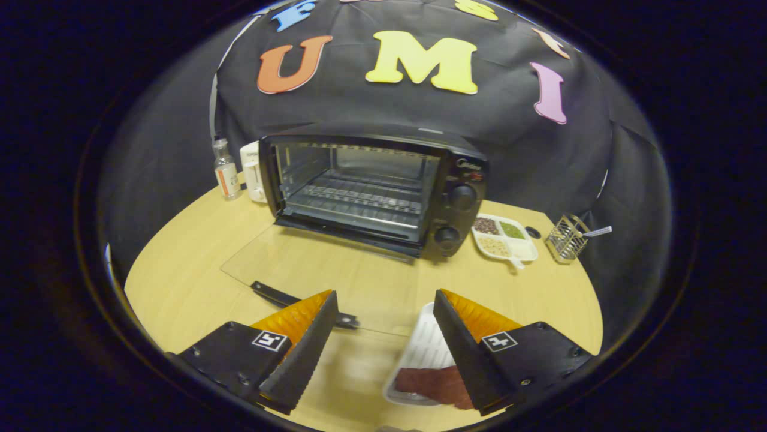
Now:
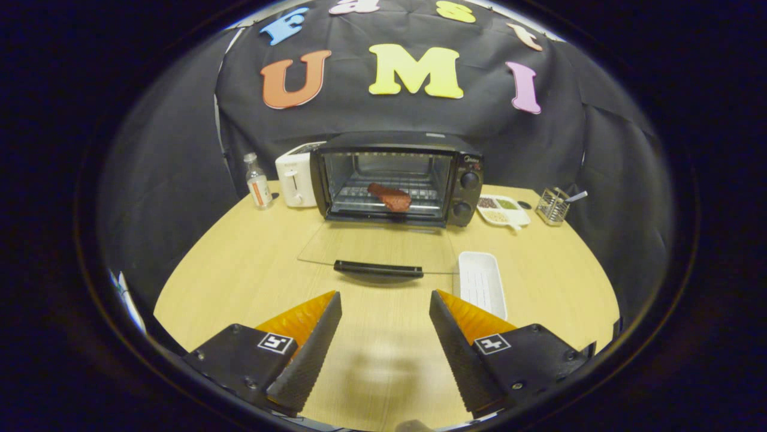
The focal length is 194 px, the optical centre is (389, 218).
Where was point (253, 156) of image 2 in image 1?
[223, 142]
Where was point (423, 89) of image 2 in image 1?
[429, 79]
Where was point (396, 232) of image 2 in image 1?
[355, 252]
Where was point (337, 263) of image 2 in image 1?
[254, 285]
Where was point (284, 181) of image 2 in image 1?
[246, 172]
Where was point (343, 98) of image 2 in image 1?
[338, 85]
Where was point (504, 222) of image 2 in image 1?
[503, 255]
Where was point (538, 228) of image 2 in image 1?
[544, 266]
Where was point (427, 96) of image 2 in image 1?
[433, 89]
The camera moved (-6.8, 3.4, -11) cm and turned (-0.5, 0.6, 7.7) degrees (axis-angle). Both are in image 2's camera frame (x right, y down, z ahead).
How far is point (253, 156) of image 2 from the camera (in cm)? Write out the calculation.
Match in image 1: (223, 142)
Lens distortion: too large to triangulate
Depth by eye ≈ 41.5 cm
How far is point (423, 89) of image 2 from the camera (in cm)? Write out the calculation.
Match in image 1: (429, 79)
Lens distortion: too large to triangulate
Depth by eye ≈ 54.2 cm
